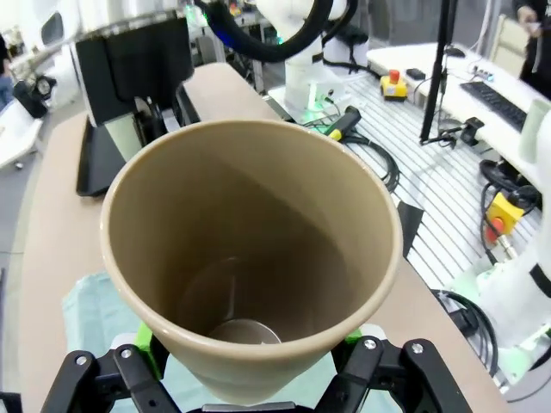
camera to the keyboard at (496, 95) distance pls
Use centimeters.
Its depth is about 80.7 cm.
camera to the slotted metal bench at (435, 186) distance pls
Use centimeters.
Its depth is about 67.7 cm.
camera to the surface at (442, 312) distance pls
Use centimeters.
Its depth is about 34.4 cm.
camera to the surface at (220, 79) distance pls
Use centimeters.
Its depth is about 82.5 cm.
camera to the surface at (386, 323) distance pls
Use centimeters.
Its depth is about 34.7 cm.
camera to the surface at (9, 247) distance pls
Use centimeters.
Its depth is about 162.8 cm.
